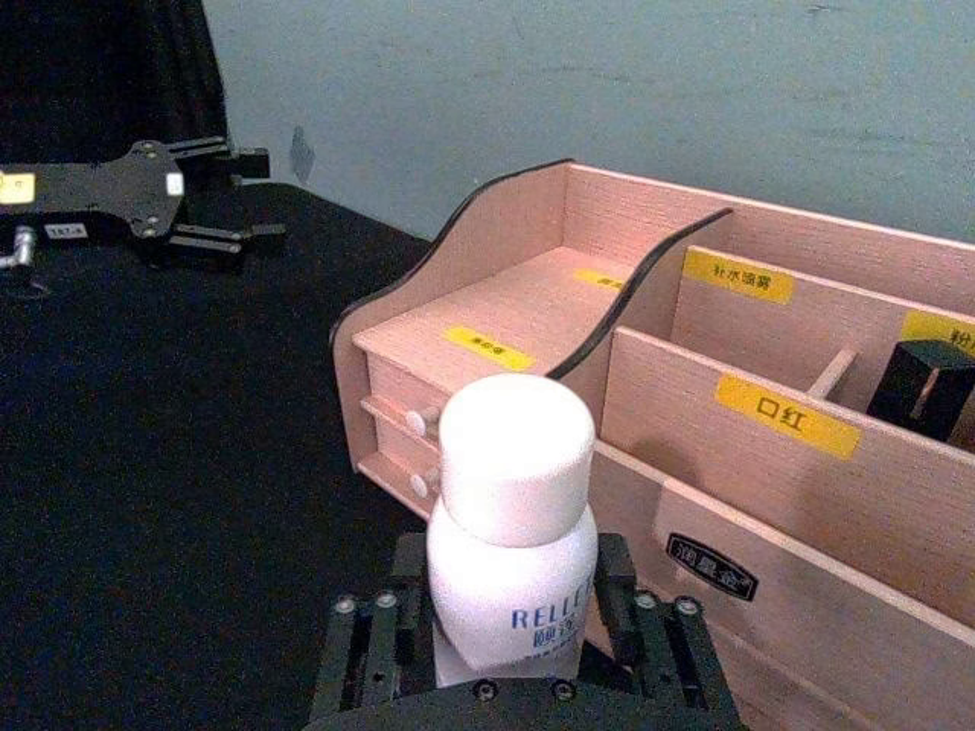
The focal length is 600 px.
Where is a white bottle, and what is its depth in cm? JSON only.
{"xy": [512, 526], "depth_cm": 12.3}
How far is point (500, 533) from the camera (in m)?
0.124
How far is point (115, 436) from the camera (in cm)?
35.4
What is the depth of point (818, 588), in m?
0.170
